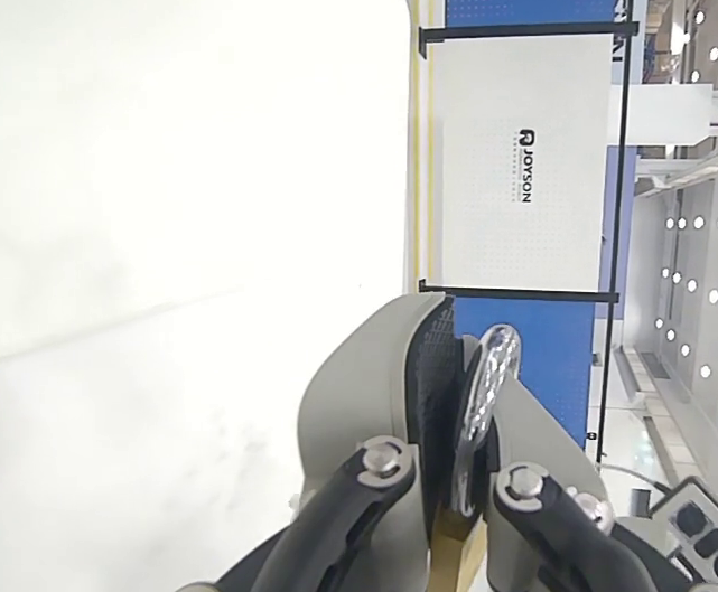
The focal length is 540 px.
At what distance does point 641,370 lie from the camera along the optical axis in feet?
30.828

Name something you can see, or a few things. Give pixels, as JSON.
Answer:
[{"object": "lock", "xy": [456, 558]}]

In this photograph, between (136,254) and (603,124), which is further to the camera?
(603,124)

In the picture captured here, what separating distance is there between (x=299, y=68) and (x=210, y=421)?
257 millimetres

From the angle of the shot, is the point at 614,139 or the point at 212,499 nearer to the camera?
the point at 212,499

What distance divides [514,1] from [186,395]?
298.6 centimetres

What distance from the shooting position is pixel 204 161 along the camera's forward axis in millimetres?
326

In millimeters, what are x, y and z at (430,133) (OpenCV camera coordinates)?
(396, -891, 3015)

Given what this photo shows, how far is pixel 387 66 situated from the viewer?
58.6cm

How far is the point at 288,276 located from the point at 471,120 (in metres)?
2.735

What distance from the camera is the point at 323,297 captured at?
0.486 m

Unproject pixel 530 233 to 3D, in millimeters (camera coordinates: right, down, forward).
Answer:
(932, -351, 2873)

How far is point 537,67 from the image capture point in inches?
107.33

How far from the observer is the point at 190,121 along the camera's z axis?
1.025 feet

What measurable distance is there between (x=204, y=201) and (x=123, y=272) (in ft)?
0.233

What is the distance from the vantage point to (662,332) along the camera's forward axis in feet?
31.817

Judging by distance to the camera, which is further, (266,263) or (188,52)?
(266,263)

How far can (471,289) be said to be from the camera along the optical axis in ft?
10.064
